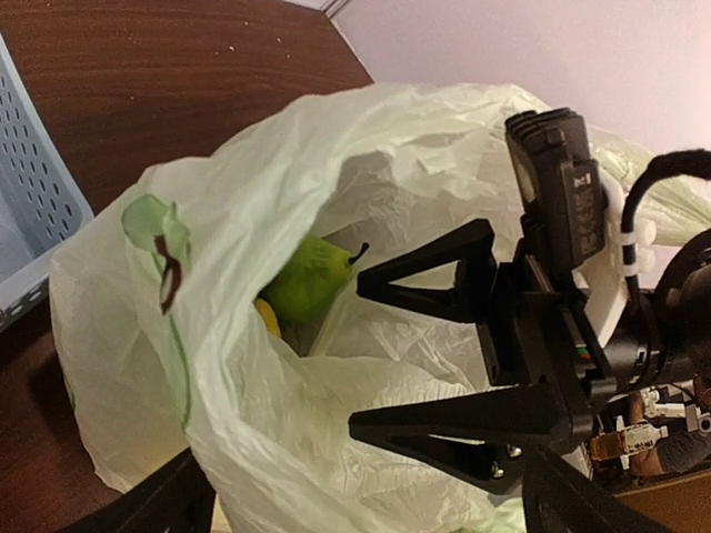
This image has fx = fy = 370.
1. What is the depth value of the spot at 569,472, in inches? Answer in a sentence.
From the lens, the spot at 569,472 is about 2.8 in away.
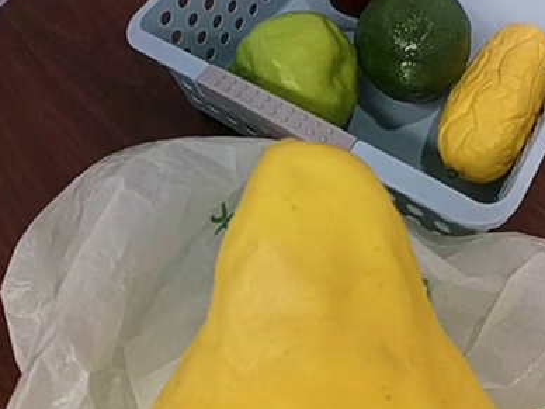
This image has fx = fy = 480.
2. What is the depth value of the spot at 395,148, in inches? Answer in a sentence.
From the lens, the spot at 395,148 is about 10.4 in away.
